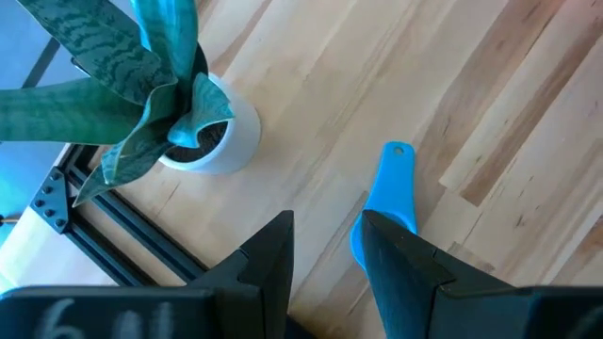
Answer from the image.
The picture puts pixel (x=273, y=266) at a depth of 6.6 cm.
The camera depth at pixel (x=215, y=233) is 35.0 cm.
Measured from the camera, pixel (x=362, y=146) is 32.4 cm away.
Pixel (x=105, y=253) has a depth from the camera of 36.0 cm.
